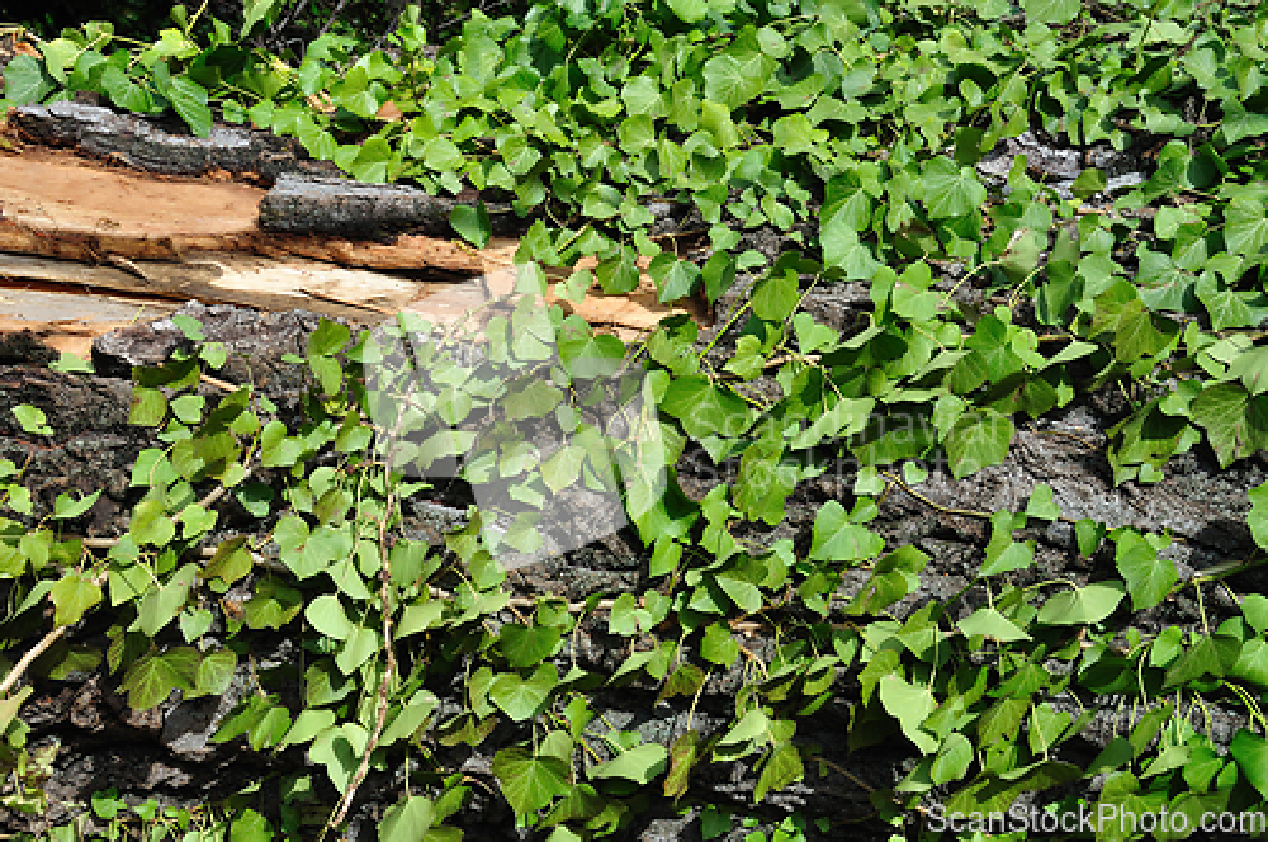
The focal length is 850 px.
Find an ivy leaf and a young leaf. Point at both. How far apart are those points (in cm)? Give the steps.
Ivy leaf: pixel (706, 407), depth ≈ 61.7 cm
Young leaf: pixel (1084, 604), depth ≈ 57.2 cm
Offset in the image plane ≈ 28.5 cm
Depth offset = 61.7 - 57.2 = 4.5 cm
Total distance = √(offset in the image plane² + depth offset²) = √(28.5² + 4.5²) = 28.9 cm
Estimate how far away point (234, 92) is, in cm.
77.8
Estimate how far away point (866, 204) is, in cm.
66.6
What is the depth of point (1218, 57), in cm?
76.7
